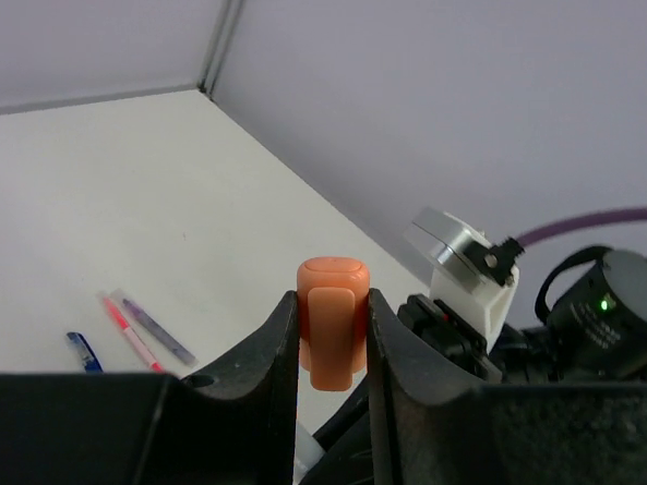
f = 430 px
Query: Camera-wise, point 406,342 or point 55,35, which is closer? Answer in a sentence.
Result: I'd say point 406,342.
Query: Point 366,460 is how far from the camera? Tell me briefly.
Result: Roughly 24 centimeters from the viewpoint.
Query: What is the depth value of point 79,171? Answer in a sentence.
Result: It's roughly 56 centimeters from the lens.
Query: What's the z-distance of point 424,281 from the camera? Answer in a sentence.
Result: That's 79 centimeters.
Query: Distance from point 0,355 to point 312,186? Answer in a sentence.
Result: It's about 59 centimeters.
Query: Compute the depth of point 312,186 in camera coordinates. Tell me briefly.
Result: Around 87 centimeters.
